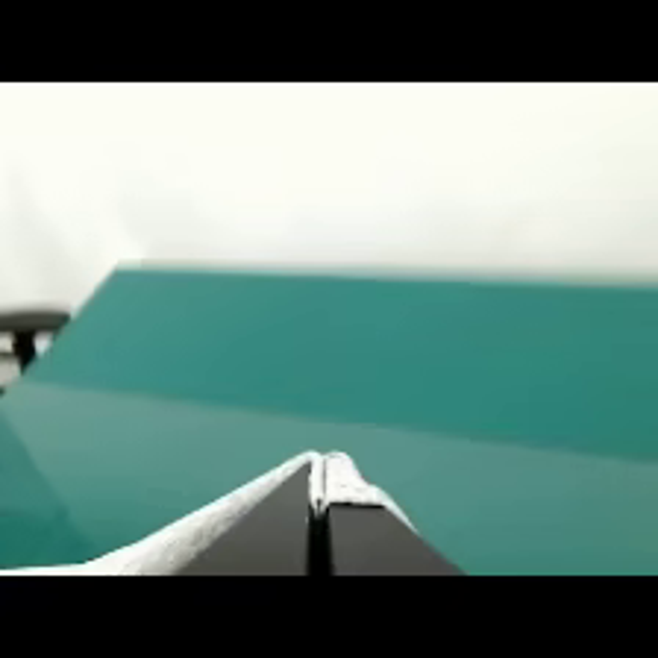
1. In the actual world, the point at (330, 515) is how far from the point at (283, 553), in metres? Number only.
0.021
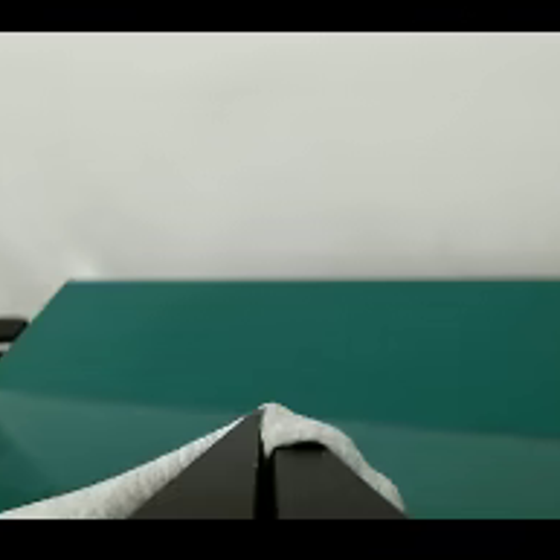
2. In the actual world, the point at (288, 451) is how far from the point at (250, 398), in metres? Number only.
0.695
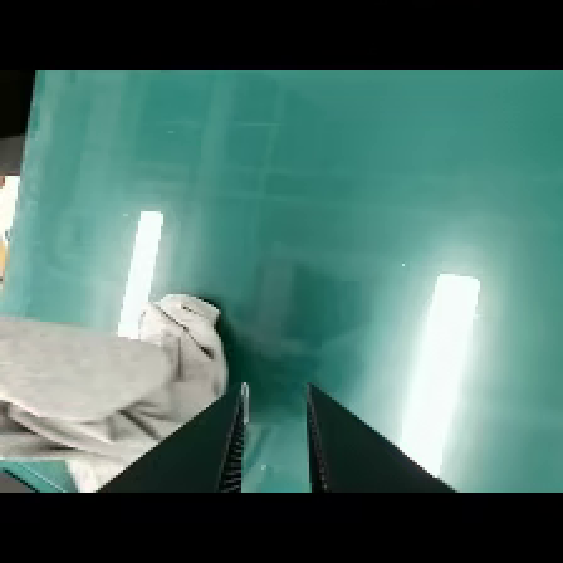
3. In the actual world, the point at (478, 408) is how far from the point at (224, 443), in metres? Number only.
0.395
